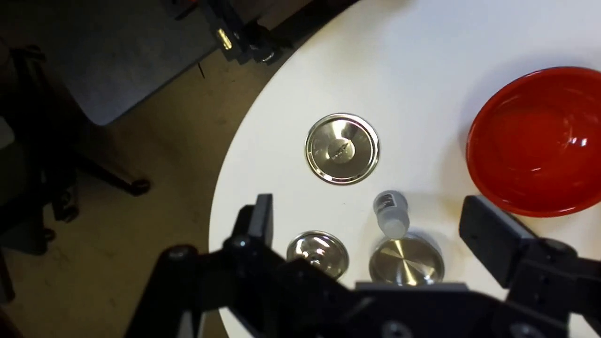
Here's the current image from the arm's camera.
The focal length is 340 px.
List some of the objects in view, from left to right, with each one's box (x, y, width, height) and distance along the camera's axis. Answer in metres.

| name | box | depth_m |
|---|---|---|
| office chair | [0, 46, 150, 257] | 1.175 |
| round metal lid | [286, 230, 63, 49] | 0.512 |
| round metal lid | [305, 113, 74, 72] | 0.465 |
| round metal lid | [369, 234, 75, 52] | 0.461 |
| small translucent plastic bottle | [373, 191, 36, 48] | 0.425 |
| red bowl | [466, 67, 135, 150] | 0.408 |

